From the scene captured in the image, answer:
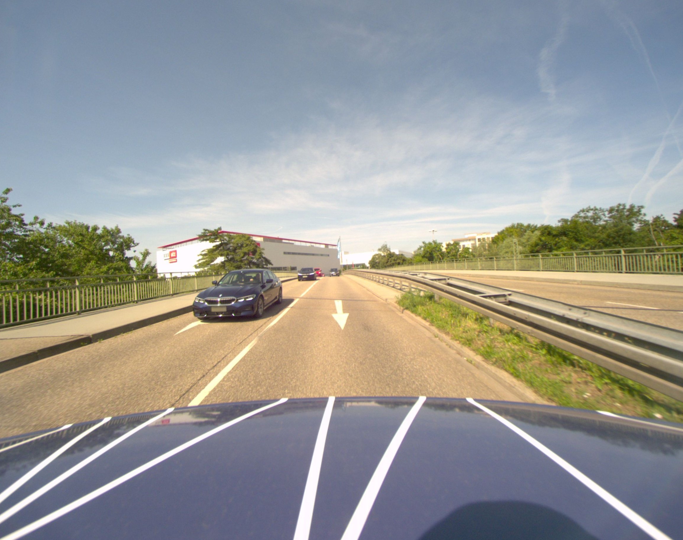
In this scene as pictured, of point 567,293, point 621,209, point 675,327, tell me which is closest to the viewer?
point 675,327

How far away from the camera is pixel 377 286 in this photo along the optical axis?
16581 mm

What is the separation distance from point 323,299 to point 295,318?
170 inches

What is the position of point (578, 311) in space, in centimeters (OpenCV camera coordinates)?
(648, 114, 765)

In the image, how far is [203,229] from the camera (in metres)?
41.4

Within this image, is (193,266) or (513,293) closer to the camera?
(513,293)

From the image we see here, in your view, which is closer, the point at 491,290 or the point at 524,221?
the point at 491,290

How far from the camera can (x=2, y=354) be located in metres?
4.85

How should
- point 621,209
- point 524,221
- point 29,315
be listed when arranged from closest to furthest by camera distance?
point 29,315
point 621,209
point 524,221

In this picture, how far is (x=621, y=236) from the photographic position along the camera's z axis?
44.3 meters

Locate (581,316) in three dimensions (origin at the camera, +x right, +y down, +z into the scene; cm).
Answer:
(616, 118, 718)

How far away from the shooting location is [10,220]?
12.9m

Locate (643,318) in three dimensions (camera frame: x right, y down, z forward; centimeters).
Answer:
(713, 114, 665)

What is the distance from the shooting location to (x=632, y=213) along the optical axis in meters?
46.2

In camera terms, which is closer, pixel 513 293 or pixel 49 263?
pixel 513 293

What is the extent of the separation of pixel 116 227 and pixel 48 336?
188 feet

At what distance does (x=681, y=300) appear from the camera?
8825mm

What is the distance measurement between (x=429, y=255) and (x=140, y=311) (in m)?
45.3

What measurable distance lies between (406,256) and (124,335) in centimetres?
6347

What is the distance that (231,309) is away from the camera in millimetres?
6962

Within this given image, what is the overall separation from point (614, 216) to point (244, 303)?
6476 cm

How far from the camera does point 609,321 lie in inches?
257

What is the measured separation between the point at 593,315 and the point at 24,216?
26390 millimetres
